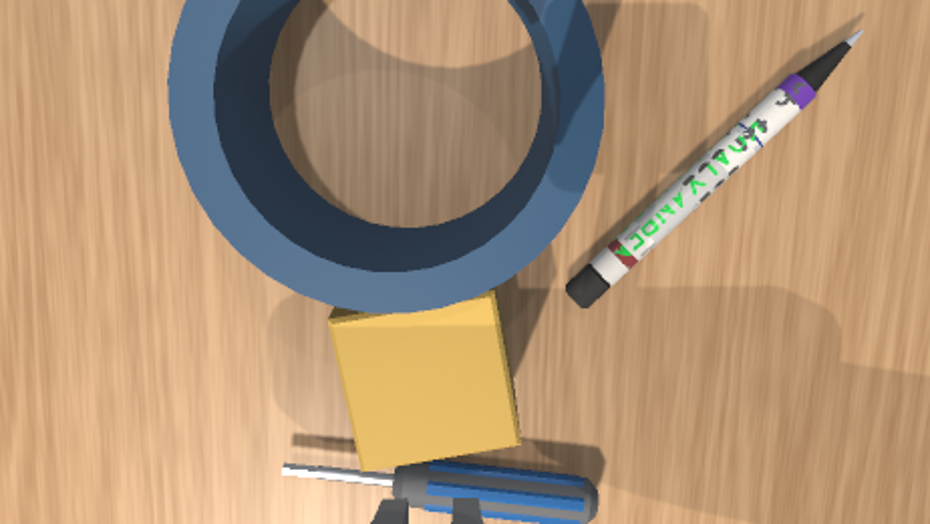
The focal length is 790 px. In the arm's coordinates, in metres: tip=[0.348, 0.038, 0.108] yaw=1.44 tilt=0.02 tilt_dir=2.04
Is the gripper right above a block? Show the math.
Block: at (427, 381)
Spot straight below the gripper: (444, 363)
Error right in the picture ≈ -0.004 m
Error up in the picture ≈ -0.005 m
Picture right, in the arm's axes = (cos(yaw), sin(yaw)) = (cos(1.44), sin(1.44)) = (0.130, 0.991)
Picture up, in the arm's axes = (-sin(yaw), cos(yaw)) = (-0.991, 0.130)
Move = error right × picture right + error up × picture up = -0.004 × (0.130, 0.991) + (-0.005) × (-0.991, 0.130) = (0.004, -0.005) m
New position = tip + move = (0.348, 0.038) + (0.004, -0.005) = (0.352, 0.033) m
Length of the move = √(0.004² + (-0.005)²) = 0.006 m
Lined up (within 0.02 m)? 0.006 < 0.02, so yes
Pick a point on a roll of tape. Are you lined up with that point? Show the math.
Roll of tape: at (250, 146)
Spot straight below the gripper: (444, 363)
Error right in the picture ≈ -0.047 m
Error up in the picture ≈ 0.052 m
Picture right, in the arm's axes = (cos(yaw), sin(yaw)) = (cos(1.44), sin(1.44)) = (0.130, 0.991)
Picture up, in the arm's axes = (-sin(yaw), cos(yaw)) = (-0.991, 0.130)
Move = error right × picture right + error up × picture up = -0.047 × (0.130, 0.991) + 0.052 × (-0.991, 0.130) = (-0.058, -0.040) m
New position = tip + move = (0.348, 0.038) + (-0.058, -0.040) = (0.290, -0.002) m
Length of the move = √((-0.058)² + (-0.040)²) = 0.070 m
Lined up (within 0.02 m)? 0.070 ≥ 0.02, so no
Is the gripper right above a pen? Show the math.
Pen: at (705, 176)
Spot straight below the gripper: (444, 363)
Error right in the picture ≈ 0.071 m
Error up in the picture ≈ 0.042 m
Picture right, in the arm's axes = (cos(yaw), sin(yaw)) = (cos(1.44), sin(1.44)) = (0.130, 0.991)
Picture up, in the arm's axes = (-sin(yaw), cos(yaw)) = (-0.991, 0.130)
Move = error right × picture right + error up × picture up = 0.071 × (0.130, 0.991) + 0.042 × (-0.991, 0.130) = (-0.032, 0.076) m
New position = tip + move = (0.348, 0.038) + (-0.032, 0.076) = (0.316, 0.114) m
Length of the move = √((-0.032)² + 0.076²) = 0.082 m
Lined up (within 0.02 m)? 0.082 ≥ 0.02, so no
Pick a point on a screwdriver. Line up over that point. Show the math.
Screwdriver: at (478, 480)
Spot straight below the gripper: (444, 363)
Error right in the picture ≈ 0.008 m
Error up in the picture ≈ -0.047 m
Picture right, in the arm's axes = (cos(yaw), sin(yaw)) = (cos(1.44), sin(1.44)) = (0.130, 0.991)
Picture up, in the arm's axes = (-sin(yaw), cos(yaw)) = (-0.991, 0.130)
Move = error right × picture right + error up × picture up = 0.008 × (0.130, 0.991) + (-0.047) × (-0.991, 0.130) = (0.048, 0.002) m
New position = tip + move = (0.348, 0.038) + (0.048, 0.002) = (0.396, 0.040) m
Length of the move = √(0.048² + 0.002²) = 0.048 m
Lined up to begin with (within 0.02 m)? 0.048 ≥ 0.02, so no
